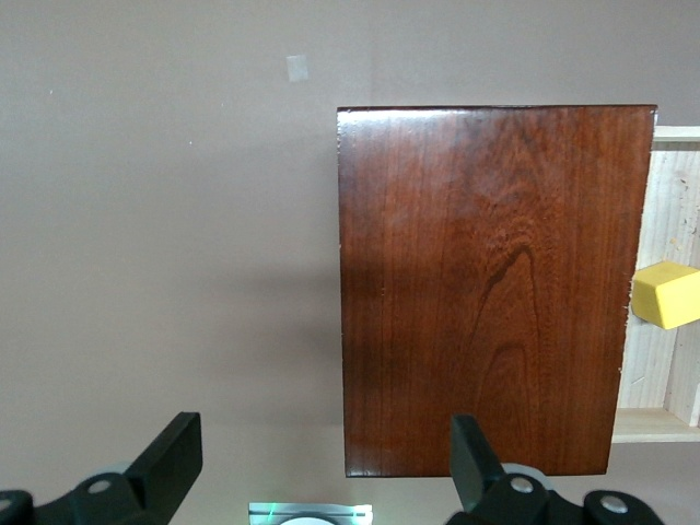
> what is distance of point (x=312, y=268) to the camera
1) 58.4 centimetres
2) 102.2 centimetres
1) 58.4 centimetres
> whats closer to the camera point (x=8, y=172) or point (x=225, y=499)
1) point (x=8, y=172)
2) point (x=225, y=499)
1) point (x=8, y=172)
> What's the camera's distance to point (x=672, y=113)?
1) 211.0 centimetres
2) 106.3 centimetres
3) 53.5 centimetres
3) 53.5 centimetres
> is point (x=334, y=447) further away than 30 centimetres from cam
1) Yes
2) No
1) Yes
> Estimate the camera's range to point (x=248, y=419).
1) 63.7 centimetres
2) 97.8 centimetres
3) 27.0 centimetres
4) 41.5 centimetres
1) 63.7 centimetres
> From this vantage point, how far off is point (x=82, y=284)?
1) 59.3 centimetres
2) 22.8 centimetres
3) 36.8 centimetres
1) 59.3 centimetres
